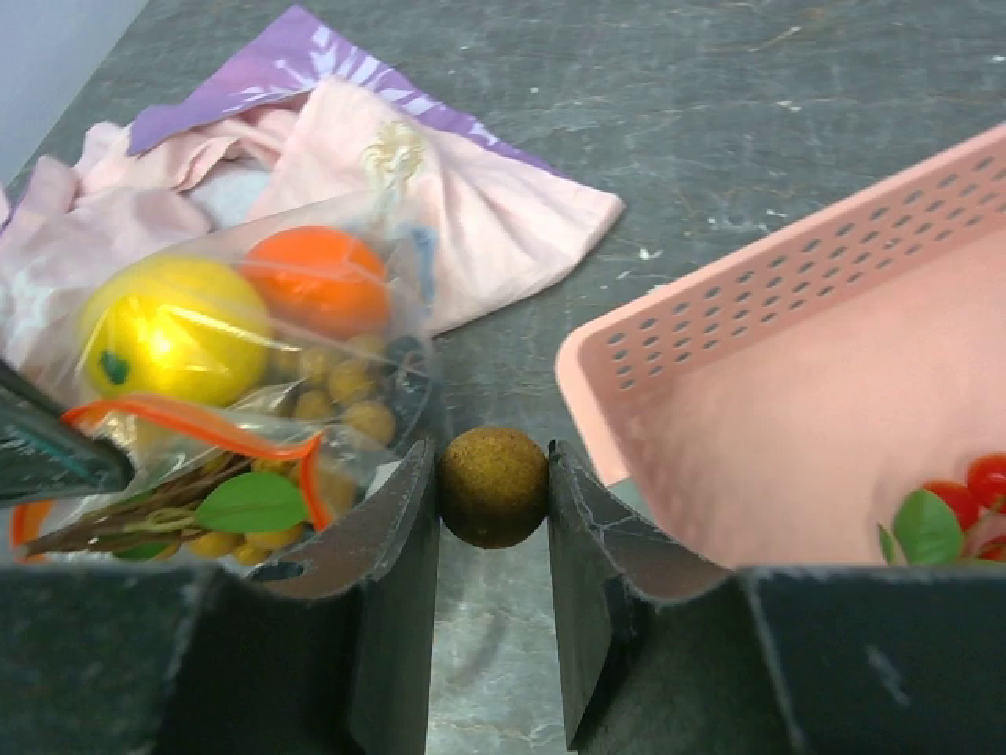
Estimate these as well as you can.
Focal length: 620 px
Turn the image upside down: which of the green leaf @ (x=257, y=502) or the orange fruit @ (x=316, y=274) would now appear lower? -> The orange fruit
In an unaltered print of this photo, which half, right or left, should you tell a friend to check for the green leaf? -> Left
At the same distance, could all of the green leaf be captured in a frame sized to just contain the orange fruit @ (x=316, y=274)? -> Yes
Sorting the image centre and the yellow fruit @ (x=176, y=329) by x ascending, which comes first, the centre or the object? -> The object
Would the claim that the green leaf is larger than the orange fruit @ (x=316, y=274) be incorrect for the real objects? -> Yes
